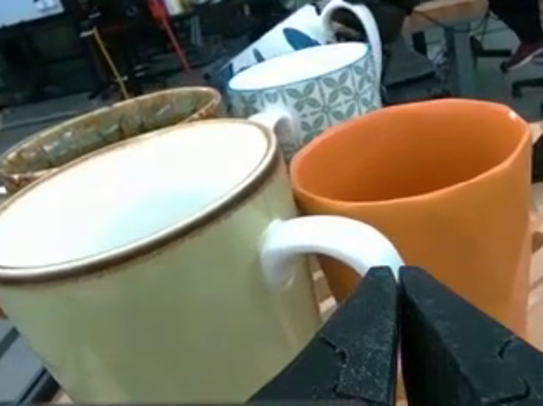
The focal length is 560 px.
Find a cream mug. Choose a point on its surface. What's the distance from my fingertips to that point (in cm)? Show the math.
Where the fingertips would meet: pixel (395, 292), depth ~ 11.0 cm
Cream mug: pixel (136, 261), depth ~ 13.3 cm
Forward = object depth - fingertip depth = 13.3 - 11.0 = 2.3 cm
Right of the fingertips ~ -5.9 cm
Down from the fingertips ~ -0.3 cm
Straight-line distance = sqrt(forward**2 + right**2 + down**2) = sqrt(2.3**2 + (-5.9)**2 + (-0.3)**2) = 6.3 cm
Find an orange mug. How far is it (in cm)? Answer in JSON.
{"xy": [417, 169], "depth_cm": 23.7}
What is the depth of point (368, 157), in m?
0.232
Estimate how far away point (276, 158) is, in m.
0.168
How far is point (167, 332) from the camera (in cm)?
13.7
